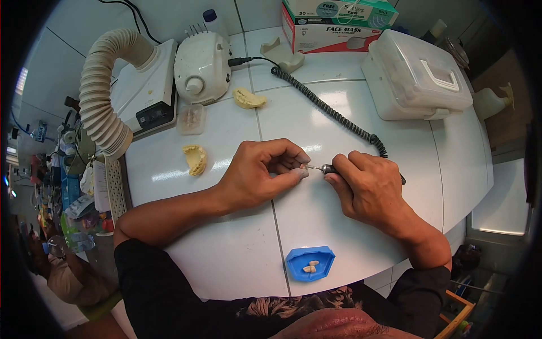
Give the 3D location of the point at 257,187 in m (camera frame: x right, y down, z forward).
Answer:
(-0.020, 0.030, 0.219)

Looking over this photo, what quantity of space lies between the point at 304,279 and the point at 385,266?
0.179m

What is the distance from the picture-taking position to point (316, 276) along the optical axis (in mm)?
258

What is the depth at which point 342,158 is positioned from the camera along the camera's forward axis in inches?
9.03

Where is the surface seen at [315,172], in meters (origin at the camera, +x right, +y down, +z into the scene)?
(0.070, 0.013, 0.283)

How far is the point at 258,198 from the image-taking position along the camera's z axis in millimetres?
223

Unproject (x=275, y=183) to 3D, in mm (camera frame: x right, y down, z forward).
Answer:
(4, 25, 230)

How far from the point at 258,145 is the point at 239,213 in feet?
0.424

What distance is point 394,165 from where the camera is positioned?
0.214 m

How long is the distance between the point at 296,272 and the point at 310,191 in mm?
147

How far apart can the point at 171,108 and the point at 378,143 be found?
39.2 centimetres

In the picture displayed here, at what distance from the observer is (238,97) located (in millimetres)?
289

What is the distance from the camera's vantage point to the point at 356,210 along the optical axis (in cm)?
22.0

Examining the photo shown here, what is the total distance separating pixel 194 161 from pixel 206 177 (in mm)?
37

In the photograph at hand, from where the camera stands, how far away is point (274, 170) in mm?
273

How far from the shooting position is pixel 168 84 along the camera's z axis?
0.879ft

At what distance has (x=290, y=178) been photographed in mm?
237
